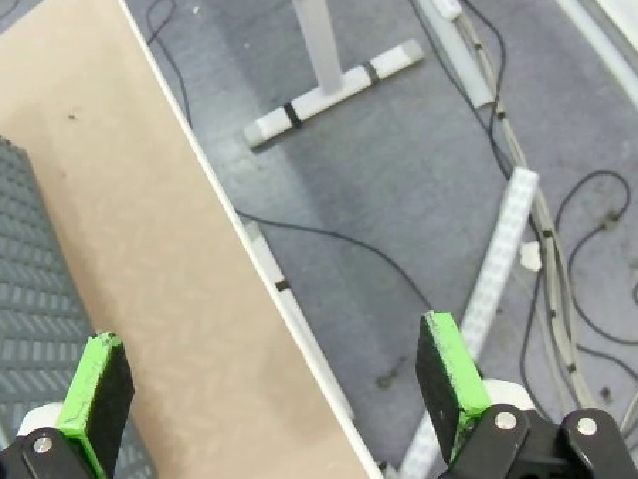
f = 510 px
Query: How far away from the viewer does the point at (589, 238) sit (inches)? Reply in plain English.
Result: Roughly 44 inches.
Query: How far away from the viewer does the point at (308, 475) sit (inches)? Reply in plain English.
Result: Roughly 11 inches.
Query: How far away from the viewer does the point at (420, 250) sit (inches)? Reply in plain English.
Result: Roughly 47 inches.
